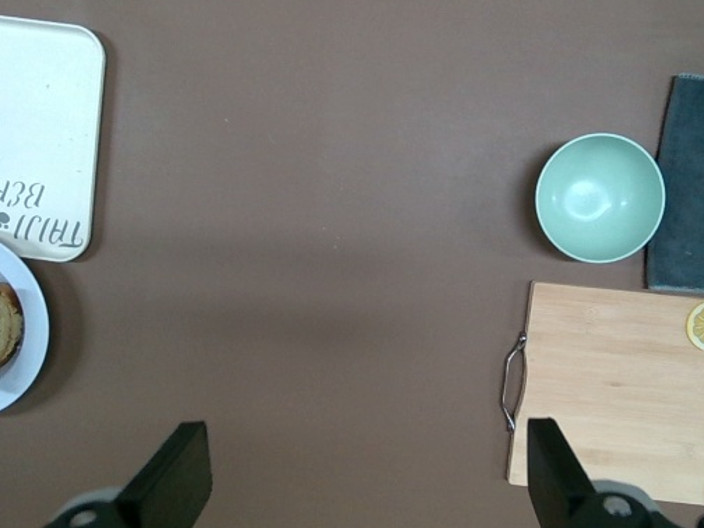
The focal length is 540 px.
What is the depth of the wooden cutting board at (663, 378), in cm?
61.6
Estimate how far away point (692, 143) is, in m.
0.592
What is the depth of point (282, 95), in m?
0.600
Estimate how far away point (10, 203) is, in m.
0.611
